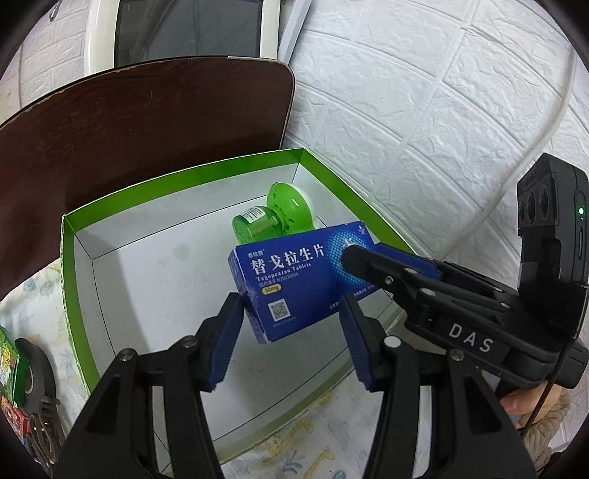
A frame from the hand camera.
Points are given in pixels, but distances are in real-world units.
Q: Say how far point x=174, y=339 is from point x=454, y=132. Round it.
A: 29 centimeters
Q: When you look at this photo, can you tell me which of the two, point x=176, y=182 or point x=174, y=339, is positioned farther away from the camera that took it?
A: Point x=176, y=182
Q: what is distance between point x=336, y=191 and point x=332, y=280
Round it.
A: 14 centimeters
Q: Give the 3D distance separating point x=475, y=201 and point x=176, y=182. Round it.
A: 27 centimeters
Q: Does point x=309, y=56 lie farther from the camera than point x=475, y=201?
A: Yes
